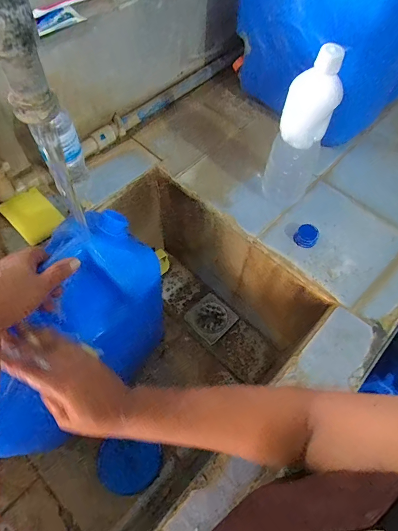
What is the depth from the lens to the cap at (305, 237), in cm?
60.0
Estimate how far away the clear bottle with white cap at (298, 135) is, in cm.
55.1
